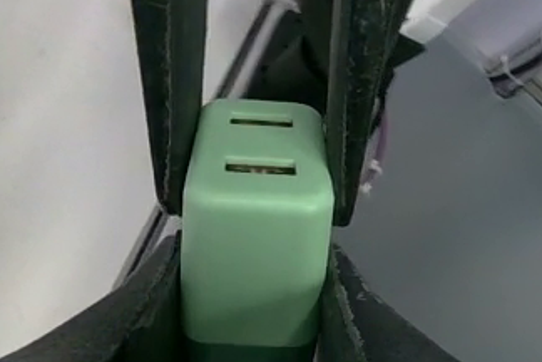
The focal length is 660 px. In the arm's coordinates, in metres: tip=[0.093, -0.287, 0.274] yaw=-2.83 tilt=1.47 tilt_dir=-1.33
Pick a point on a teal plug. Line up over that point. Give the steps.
Teal plug: pixel (256, 240)
Going straight down, the gripper lands at: (259, 254)
Gap right in the image ≈ -0.017 m
Gap up in the image ≈ -0.013 m (measured parallel to the ground, though from here the point appears above the landing spot)
Image right, in the arm's axes = (cos(yaw), sin(yaw)) = (cos(-2.83), sin(-2.83)) = (-0.952, -0.307)
Image up, in the arm's axes = (-sin(yaw), cos(yaw)) = (0.307, -0.952)
Move = gap right * image right + gap up * image up = -0.017 * (-0.952, -0.307) + (-0.013) * (0.307, -0.952) = (0.012, 0.018) m
Goal = tip + move = (0.093, -0.287) + (0.012, 0.018) = (0.105, -0.269) m
Length of the move = sqrt(0.012^2 + 0.018^2) = 0.022 m
Lined up already (within 0.02 m)? 0.022 >= 0.02, so no
